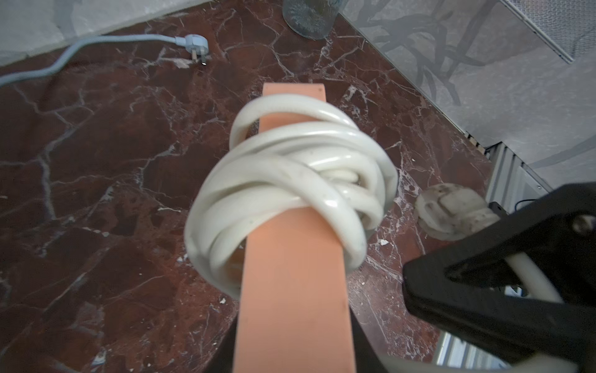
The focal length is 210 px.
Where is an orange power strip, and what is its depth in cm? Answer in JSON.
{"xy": [292, 274], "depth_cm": 6.0}
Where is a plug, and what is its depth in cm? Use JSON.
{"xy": [193, 45], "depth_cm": 35.0}
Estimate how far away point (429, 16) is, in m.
0.528
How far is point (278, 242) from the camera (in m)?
0.064
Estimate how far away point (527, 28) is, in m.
0.442
